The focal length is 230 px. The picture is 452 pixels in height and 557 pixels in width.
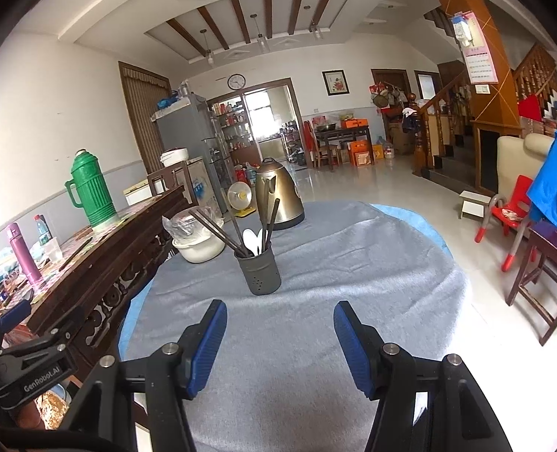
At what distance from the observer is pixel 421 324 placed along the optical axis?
30.3 centimetres

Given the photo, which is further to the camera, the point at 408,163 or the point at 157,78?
the point at 408,163

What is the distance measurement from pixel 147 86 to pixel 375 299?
3737 millimetres

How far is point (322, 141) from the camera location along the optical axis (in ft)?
14.08

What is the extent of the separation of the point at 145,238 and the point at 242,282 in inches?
18.10

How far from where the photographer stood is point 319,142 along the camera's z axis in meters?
4.33

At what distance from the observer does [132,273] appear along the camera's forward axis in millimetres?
634

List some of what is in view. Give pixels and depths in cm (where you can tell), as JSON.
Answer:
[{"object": "wooden chair", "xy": [545, 279]}, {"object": "chopsticks", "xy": [215, 228], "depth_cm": 48.6}]

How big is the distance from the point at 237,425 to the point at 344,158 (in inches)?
182.23

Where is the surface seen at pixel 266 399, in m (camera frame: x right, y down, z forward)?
(-0.018, 0.250, 0.260)

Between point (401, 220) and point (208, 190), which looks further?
point (208, 190)

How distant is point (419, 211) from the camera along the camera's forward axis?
189.8 cm

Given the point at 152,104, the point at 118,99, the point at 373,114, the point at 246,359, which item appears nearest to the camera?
the point at 246,359

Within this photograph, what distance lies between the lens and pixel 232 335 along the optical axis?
395 mm

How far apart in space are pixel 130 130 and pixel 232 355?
278.5 centimetres

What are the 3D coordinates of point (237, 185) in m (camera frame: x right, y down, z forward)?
(-0.508, -0.518, 2.814)

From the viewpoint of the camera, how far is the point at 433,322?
0.29 meters

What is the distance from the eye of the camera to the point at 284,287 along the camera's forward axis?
0.49 meters
